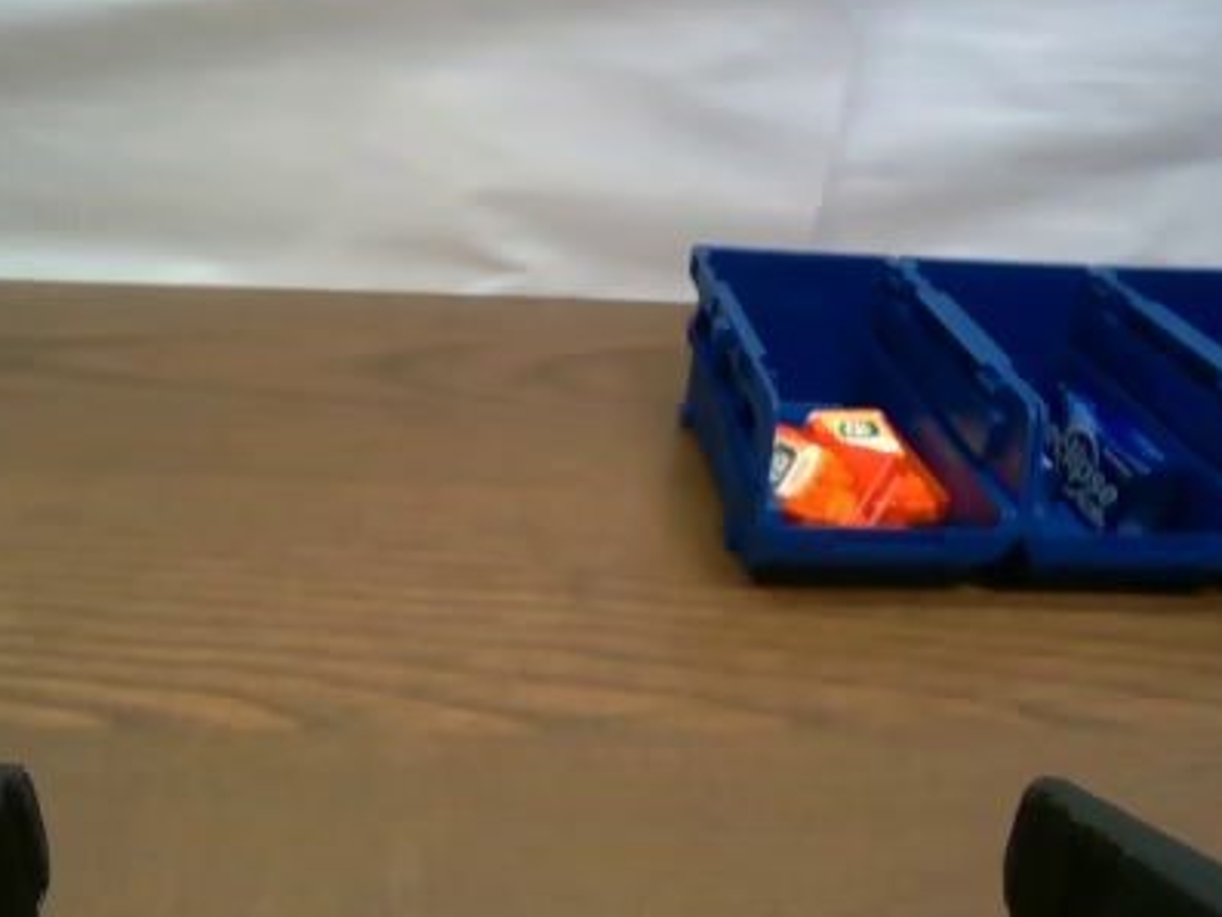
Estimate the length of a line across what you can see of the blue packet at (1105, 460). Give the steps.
True size: about 4.2 cm
Edge pixels: (1075, 511), (1128, 425)
Size in pixels = sqrt((1128 - 1075)^2 + (511 - 425)^2) = 101 px
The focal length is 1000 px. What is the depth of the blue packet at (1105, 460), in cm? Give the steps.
Distance from the camera = focal length * true size / size in pixels = 1000 * 4.2 / 101 = 41.6 cm
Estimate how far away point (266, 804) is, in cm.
28.8
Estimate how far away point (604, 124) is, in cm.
54.4
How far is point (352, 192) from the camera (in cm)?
56.0
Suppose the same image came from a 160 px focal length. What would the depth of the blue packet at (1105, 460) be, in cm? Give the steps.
Distance from the camera = focal length * true size / size in pixels = 160 * 4.2 / 101 = 6.7 cm
